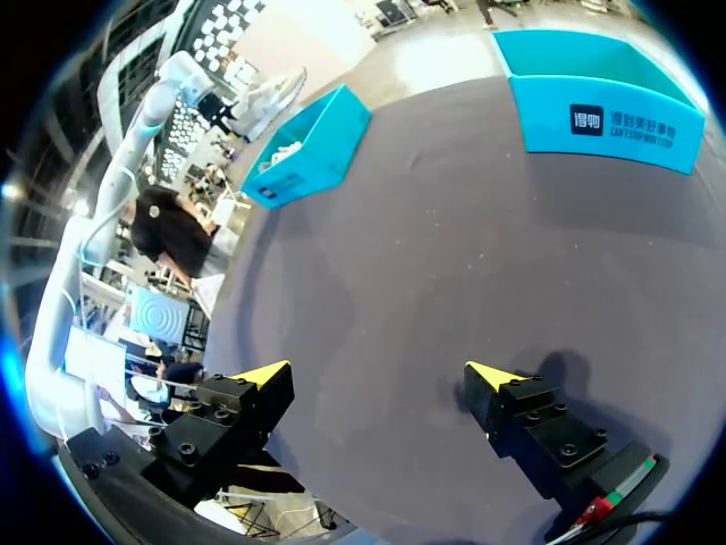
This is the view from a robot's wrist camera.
**Question:** Which one is more distant from the lens: point <252, 409> or the table at <454, 227>? Use a full sentence.
**Answer:** Of the pair point <252, 409> and the table at <454, 227>, the one farther out is the table at <454, 227>.

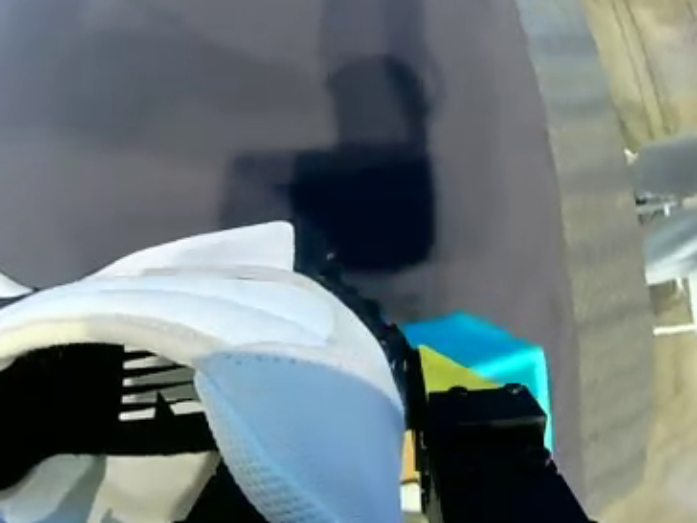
**Question:** Which one is more distant from the lens: point <502, 98> or the shoebox at <477, 345>? Use a full sentence.
**Answer:** Of the pair point <502, 98> and the shoebox at <477, 345>, the one farther out is point <502, 98>.

